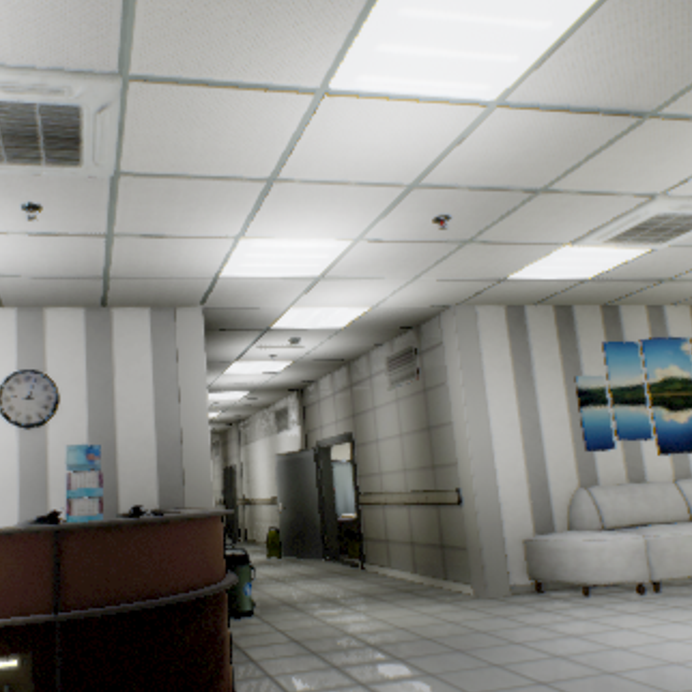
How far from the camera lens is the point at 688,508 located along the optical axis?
337 inches

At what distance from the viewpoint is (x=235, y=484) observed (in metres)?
19.6

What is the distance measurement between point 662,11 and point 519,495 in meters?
5.71

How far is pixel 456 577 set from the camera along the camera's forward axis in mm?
8288

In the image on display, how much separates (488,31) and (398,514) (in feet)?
24.3

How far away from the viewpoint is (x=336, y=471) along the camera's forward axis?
50.5 feet

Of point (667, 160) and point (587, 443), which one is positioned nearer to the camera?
point (667, 160)

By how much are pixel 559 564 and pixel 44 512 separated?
5347 mm

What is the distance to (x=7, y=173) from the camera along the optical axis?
12.6ft

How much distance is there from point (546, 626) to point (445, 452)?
2.72m

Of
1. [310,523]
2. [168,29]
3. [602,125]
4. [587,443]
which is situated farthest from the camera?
[310,523]

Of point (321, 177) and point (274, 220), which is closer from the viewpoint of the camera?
point (321, 177)

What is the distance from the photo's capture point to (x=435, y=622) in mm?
6455

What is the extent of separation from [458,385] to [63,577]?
224 inches

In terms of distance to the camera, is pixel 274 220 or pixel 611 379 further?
pixel 611 379

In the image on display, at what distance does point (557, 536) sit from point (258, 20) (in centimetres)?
637

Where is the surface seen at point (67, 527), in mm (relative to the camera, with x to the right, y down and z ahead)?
(-1375, 897, 3175)

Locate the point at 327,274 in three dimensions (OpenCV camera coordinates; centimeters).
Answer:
(-22, -66, 659)

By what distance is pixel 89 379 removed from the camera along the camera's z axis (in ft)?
21.8

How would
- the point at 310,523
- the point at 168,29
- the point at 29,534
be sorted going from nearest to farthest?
the point at 168,29 < the point at 29,534 < the point at 310,523

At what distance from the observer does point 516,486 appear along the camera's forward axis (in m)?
8.12

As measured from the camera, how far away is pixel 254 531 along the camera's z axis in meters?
17.6

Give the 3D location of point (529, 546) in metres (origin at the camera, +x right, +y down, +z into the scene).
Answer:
(1.97, 2.24, 7.85)
